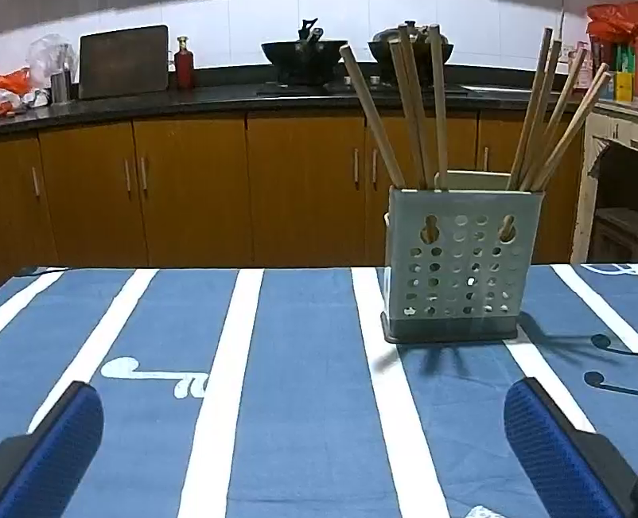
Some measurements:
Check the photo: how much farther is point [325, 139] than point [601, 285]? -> 3.2 feet
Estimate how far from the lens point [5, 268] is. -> 5.5 feet
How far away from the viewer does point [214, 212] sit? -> 5.3 feet
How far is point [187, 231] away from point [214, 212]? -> 0.4 feet
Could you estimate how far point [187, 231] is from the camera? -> 5.3 feet
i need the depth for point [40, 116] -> 5.0 feet
